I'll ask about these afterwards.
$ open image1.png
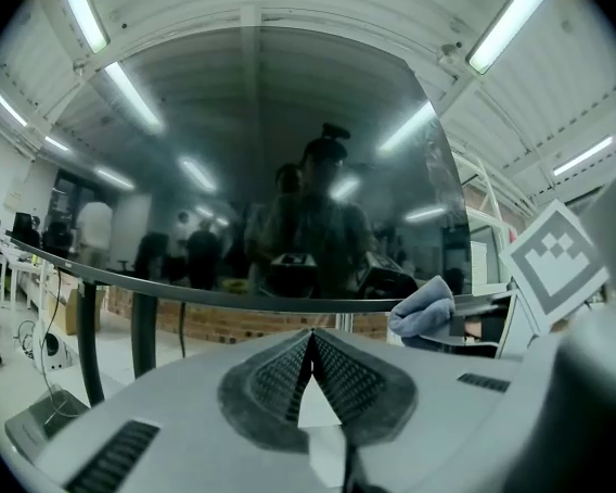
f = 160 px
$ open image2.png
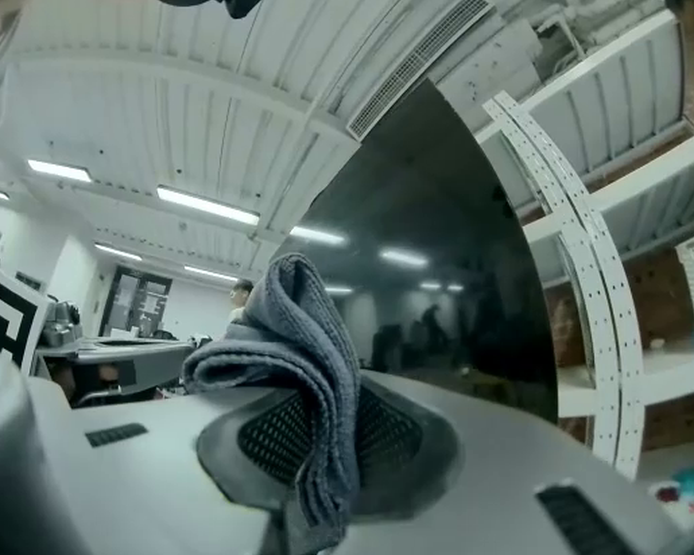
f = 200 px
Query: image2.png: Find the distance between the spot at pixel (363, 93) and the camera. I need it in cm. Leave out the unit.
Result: 123.5
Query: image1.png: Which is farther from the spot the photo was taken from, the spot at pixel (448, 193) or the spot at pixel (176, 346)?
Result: spot at pixel (176, 346)
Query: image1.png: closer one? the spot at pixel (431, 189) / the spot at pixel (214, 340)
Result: spot at pixel (431, 189)
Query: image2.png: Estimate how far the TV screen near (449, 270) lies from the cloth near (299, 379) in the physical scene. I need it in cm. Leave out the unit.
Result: 27.0
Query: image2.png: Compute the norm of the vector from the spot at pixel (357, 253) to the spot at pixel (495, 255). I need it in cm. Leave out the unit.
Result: 29.6
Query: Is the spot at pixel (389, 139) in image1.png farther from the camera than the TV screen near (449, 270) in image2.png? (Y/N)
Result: N
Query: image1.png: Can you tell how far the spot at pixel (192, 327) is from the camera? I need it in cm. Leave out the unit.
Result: 92.4
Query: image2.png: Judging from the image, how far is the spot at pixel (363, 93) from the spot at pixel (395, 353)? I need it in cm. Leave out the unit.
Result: 178.2
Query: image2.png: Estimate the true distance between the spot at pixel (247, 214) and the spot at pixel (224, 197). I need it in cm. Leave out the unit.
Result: 64.4
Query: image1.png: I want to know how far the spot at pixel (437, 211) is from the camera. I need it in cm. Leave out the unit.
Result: 20.9
